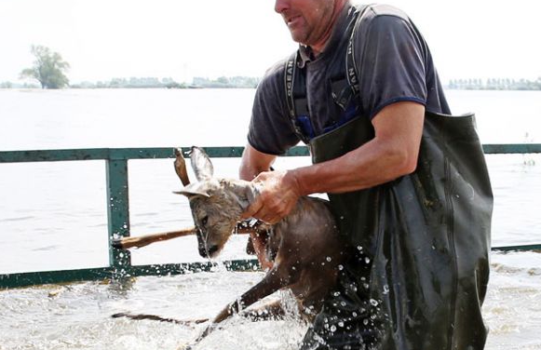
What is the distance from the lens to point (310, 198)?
337 cm

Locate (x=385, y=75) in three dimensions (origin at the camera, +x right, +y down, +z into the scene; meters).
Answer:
(0.43, -0.37, 2.92)

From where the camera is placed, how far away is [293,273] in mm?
3326

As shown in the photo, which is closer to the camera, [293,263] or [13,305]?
[293,263]

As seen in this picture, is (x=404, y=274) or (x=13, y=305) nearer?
(x=404, y=274)

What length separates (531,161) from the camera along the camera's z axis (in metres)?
20.6

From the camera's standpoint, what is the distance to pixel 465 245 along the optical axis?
3143mm

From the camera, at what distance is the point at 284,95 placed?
367 cm

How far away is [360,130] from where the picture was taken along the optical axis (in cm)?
316

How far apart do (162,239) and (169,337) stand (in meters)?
1.15

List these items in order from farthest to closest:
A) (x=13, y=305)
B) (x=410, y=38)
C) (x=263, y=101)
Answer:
(x=13, y=305) > (x=263, y=101) > (x=410, y=38)

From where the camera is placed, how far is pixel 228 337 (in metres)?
3.98

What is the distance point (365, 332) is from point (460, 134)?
0.94 metres

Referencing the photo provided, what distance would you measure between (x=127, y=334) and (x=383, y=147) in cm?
225

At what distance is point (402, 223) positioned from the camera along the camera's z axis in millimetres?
3140

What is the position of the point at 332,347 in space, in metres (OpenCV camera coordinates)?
(0.28, 0.76, 3.40)

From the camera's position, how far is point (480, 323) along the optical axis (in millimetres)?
3208

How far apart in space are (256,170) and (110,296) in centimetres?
203

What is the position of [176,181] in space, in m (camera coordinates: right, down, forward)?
(-1.89, 0.14, 15.74)

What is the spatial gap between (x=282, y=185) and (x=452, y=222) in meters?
0.71

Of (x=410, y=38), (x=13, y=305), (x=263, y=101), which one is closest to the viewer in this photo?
(x=410, y=38)

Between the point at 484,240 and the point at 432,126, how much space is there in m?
0.53

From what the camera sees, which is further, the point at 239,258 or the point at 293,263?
the point at 239,258
